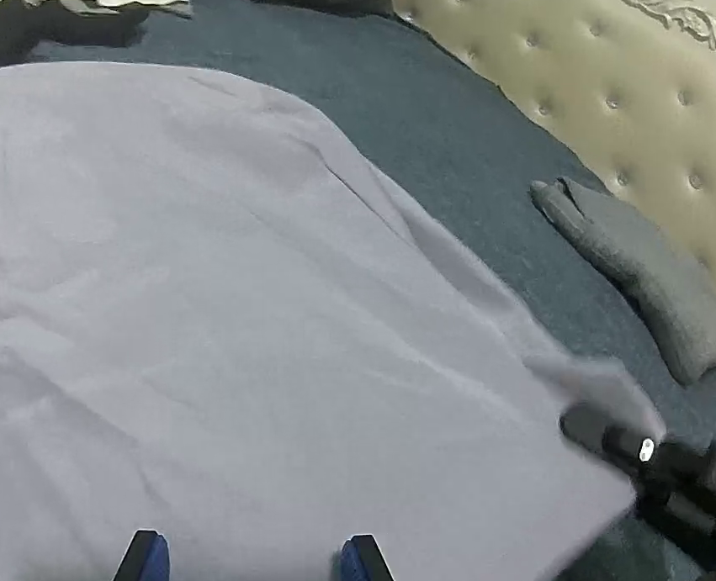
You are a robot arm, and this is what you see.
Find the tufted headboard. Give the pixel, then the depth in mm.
(631,87), 767 mm
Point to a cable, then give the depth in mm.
Not in view.
